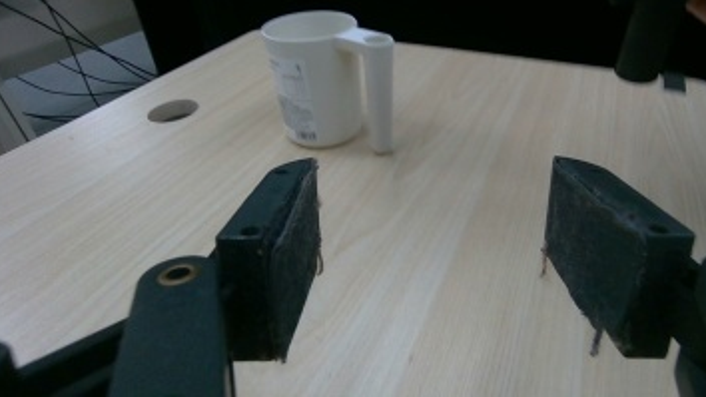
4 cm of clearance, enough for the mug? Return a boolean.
false

